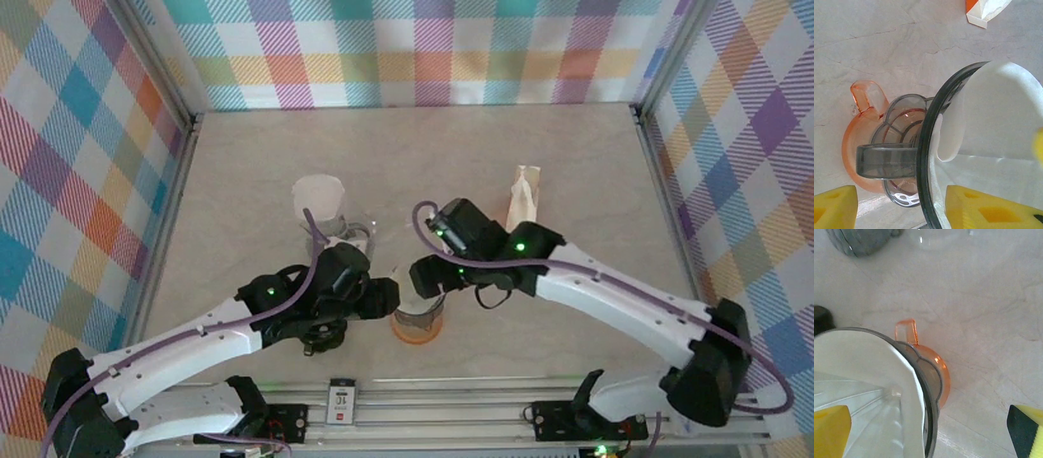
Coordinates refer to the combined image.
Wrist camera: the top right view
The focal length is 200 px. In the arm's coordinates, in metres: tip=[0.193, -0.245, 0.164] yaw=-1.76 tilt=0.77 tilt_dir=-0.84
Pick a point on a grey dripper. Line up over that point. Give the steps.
Grey dripper: at (925, 151)
Going straight down, the gripper lands at: (834, 168)
Gap right in the image ≈ 0.007 m
Gap up in the image ≈ 0.021 m
Image right, in the arm's axes = (cos(yaw), sin(yaw)) = (cos(-1.76), sin(-1.76)) = (-0.188, -0.982)
Image up, in the arm's axes = (-sin(yaw), cos(yaw)) = (0.982, -0.188)
Move = gap right × image right + gap up × image up = 0.007 × (-0.188, -0.982) + 0.021 × (0.982, -0.188) = (0.019, -0.011) m
Goal = tip + move = (0.193, -0.245) + (0.019, -0.011) = (0.212, -0.256) m
Distance to move = √(0.019² + (-0.011)²) = 0.022 m
Lined up to begin with (within 0.02 m)? 0.022 ≥ 0.02, so no
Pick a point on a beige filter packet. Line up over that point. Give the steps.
Beige filter packet: at (983, 10)
Going straight down, the gripper lands at: (834, 168)
Gap right in the image ≈ 0.231 m
Gap up in the image ≈ 0.255 m
Image right, in the arm's axes = (cos(yaw), sin(yaw)) = (cos(-1.76), sin(-1.76)) = (-0.188, -0.982)
Image up, in the arm's axes = (-sin(yaw), cos(yaw)) = (0.982, -0.188)
Move = gap right × image right + gap up × image up = 0.231 × (-0.188, -0.982) + 0.255 × (0.982, -0.188) = (0.207, -0.275) m
Goal = tip + move = (0.193, -0.245) + (0.207, -0.275) = (0.400, -0.520) m
Distance to move = √(0.207² + (-0.275)²) = 0.344 m
Lined up to begin with (within 0.02 m)? 0.344 ≥ 0.02, so no
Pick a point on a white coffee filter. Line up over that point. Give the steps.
White coffee filter: at (1003, 115)
Going straight down, the gripper lands at: (834, 168)
Gap right in the image ≈ 0.070 m
Gap up in the image ≈ 0.042 m
Image right, in the arm's axes = (cos(yaw), sin(yaw)) = (cos(-1.76), sin(-1.76)) = (-0.188, -0.982)
Image up, in the arm's axes = (-sin(yaw), cos(yaw)) = (0.982, -0.188)
Move = gap right × image right + gap up × image up = 0.070 × (-0.188, -0.982) + 0.042 × (0.982, -0.188) = (0.028, -0.077) m
Goal = tip + move = (0.193, -0.245) + (0.028, -0.077) = (0.221, -0.322) m
Distance to move = √(0.028² + (-0.077)²) = 0.082 m
Lined up to begin with (within 0.02 m)? 0.082 ≥ 0.02, so no
